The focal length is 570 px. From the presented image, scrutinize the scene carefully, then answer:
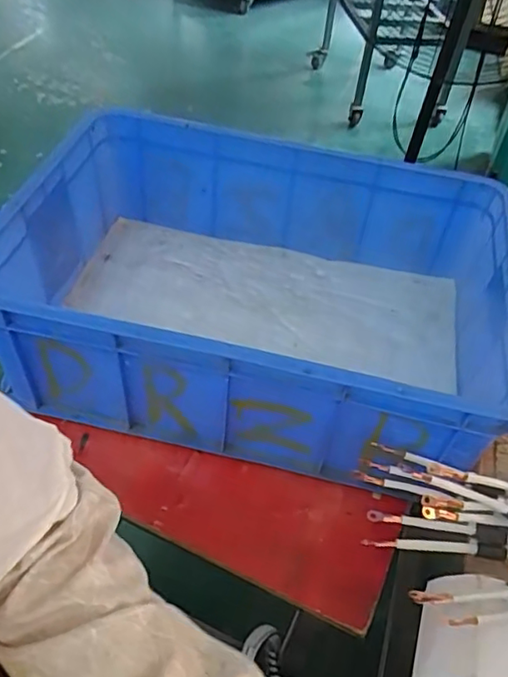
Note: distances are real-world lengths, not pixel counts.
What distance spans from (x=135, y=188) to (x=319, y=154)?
0.309 meters

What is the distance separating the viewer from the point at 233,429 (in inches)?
26.26

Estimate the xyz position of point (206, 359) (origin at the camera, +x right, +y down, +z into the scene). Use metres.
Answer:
(-0.046, 0.020, 0.563)

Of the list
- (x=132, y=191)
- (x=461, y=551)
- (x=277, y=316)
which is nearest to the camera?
(x=461, y=551)

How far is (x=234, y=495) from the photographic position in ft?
2.186

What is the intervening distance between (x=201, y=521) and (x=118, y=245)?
479 millimetres

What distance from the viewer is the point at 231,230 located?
952 millimetres

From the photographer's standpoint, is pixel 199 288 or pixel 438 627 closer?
pixel 438 627

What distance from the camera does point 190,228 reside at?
96.0 cm

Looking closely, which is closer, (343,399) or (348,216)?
(343,399)

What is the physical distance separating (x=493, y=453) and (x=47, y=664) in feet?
1.734

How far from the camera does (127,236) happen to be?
944 mm

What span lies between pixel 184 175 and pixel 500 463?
613 mm

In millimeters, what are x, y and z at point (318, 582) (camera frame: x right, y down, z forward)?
(70, 263, 609)

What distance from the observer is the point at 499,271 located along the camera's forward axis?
71.9 cm

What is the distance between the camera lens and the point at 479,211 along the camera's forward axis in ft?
2.707

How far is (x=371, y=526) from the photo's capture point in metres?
0.649

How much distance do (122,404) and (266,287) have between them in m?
0.311

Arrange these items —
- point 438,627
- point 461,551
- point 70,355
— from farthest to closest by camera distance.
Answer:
point 70,355, point 461,551, point 438,627

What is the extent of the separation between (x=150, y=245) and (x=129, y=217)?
0.074m

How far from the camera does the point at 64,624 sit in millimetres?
331

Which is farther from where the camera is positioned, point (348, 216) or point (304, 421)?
point (348, 216)

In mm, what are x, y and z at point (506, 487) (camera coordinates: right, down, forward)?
(247, 145, 552)
